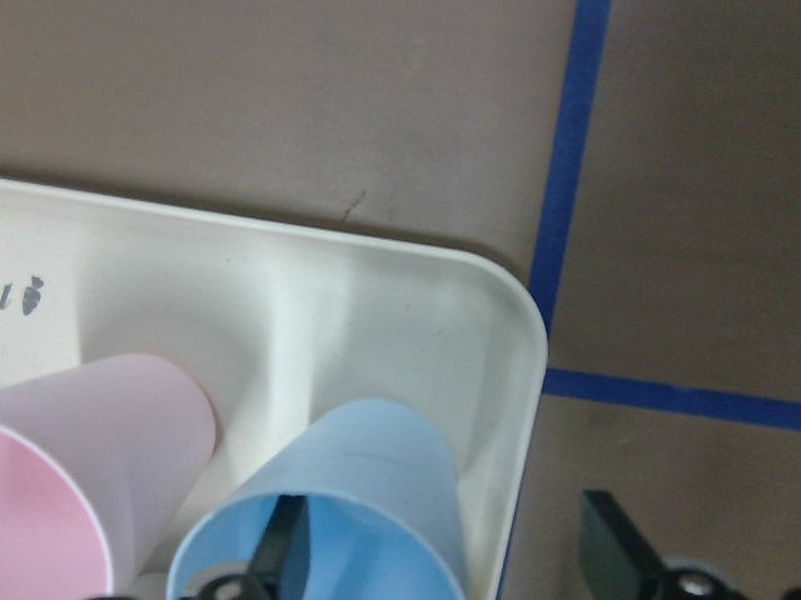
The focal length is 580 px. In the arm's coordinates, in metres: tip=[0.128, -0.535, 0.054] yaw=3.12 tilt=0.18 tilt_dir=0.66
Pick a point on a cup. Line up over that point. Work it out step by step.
Cup: pixel (107, 440)
Going straight down, the gripper lands at: (448, 510)
Gap right in the image ≈ -0.091 m
Gap up in the image ≈ 0.021 m
Image right, in the arm's axes = (cos(yaw), sin(yaw)) = (cos(3.12), sin(3.12)) = (-1.000, 0.022)
Image up, in the arm's axes = (-sin(yaw), cos(yaw)) = (-0.022, -1.000)
Move = gap right × image right + gap up × image up = -0.091 × (-1.000, 0.022) + 0.021 × (-0.022, -1.000) = (0.091, -0.023) m
Goal = tip + move = (0.128, -0.535) + (0.091, -0.023) = (0.219, -0.558) m
Length of the move = √(0.091² + (-0.023)²) = 0.094 m
Lined up already (within 0.02 m)? 0.094 ≥ 0.02, so no
